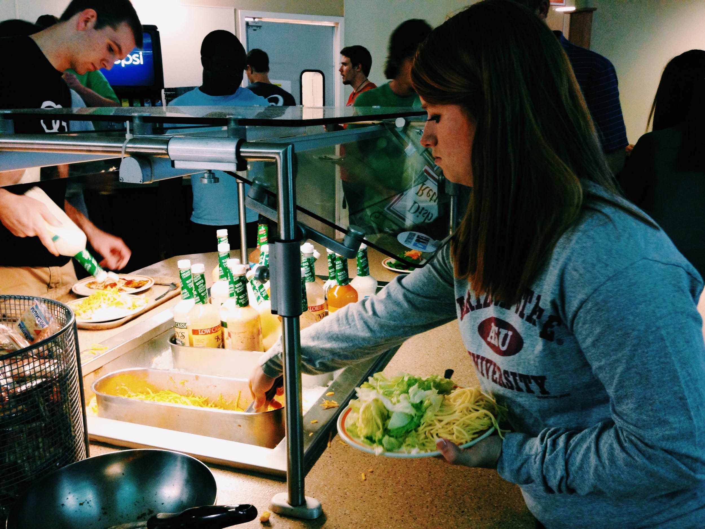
Q1. Which is further off, the white plate at <397, 455> or the stainless steel tray at <190, 415>? Use a full sentence.
A1. Of the white plate at <397, 455> and the stainless steel tray at <190, 415>, the camera is farther from the stainless steel tray.

Q2. ok so the stainless steel tray at <190, 415> or the plate of salad on counter at <416, 415>, which is the big one
Use a full sentence.
A2. Comparing the real dimensions of the stainless steel tray at <190, 415> and the plate of salad on counter at <416, 415>, the bigger is the stainless steel tray.

Q3. Which one is more distant from the lens: the plate of pizza at <113, 283> or the plate of salad on counter at <416, 415>? Use a full sentence.
A3. Depth comparison of the plate of pizza at <113, 283> and the plate of salad on counter at <416, 415>: the farther is the plate of pizza.

Q4. Next: overall length of the white plate at <397, 455>. A rough figure will do. Use a full sentence.
A4. From one end to the other, the white plate at <397, 455> is roughly 0.2 metres.

